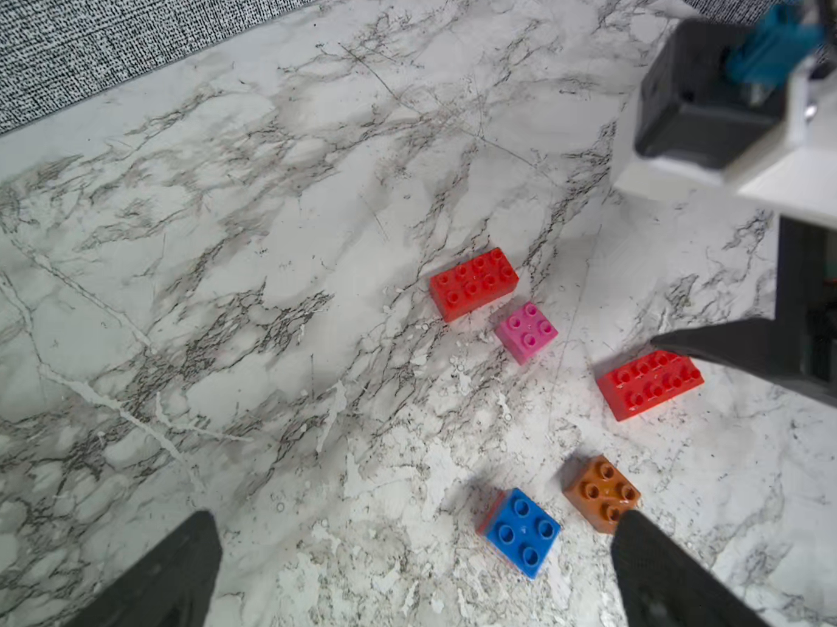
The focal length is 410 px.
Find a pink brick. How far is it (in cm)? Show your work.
Location: (526, 330)
Edge pixels: (506, 347), (545, 317)
Apparent size = sqrt((545 - 506)^2 + (347 - 317)^2) = 49 px
True size: about 3.5 cm
Depth = focal length * true size / apparent size = 410 * 3.5 / 49 = 29.3 cm
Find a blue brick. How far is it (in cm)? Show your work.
Location: (523, 530)
Edge pixels: (502, 553), (542, 509)
Apparent size = sqrt((542 - 502)^2 + (553 - 509)^2) = 59 px
True size: about 3.2 cm
Depth = focal length * true size / apparent size = 410 * 3.2 / 59 = 22.2 cm
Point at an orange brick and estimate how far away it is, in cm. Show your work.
Location: (603, 493)
Edge pixels: (583, 515), (623, 475)
Apparent size = sqrt((623 - 583)^2 + (515 - 475)^2) = 57 px
True size: about 3.4 cm
Depth = focal length * true size / apparent size = 410 * 3.4 / 57 = 24.5 cm
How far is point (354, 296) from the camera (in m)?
0.316
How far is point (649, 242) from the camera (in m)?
0.346
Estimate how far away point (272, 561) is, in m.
0.247
